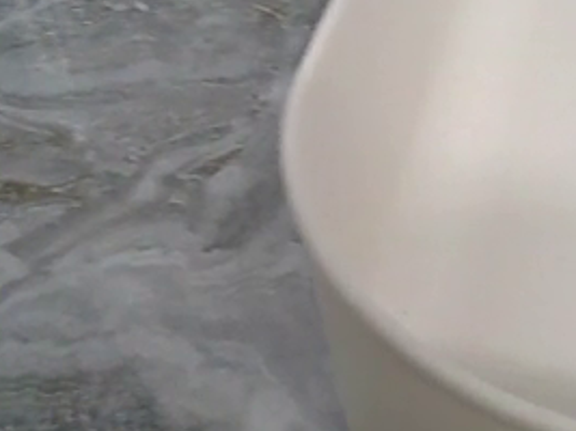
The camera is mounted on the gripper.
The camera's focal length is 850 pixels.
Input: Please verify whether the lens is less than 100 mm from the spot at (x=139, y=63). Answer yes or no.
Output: no
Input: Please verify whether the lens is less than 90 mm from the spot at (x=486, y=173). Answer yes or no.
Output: no
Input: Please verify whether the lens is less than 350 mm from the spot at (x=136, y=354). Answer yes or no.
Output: yes
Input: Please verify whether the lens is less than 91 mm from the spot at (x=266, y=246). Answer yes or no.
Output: no
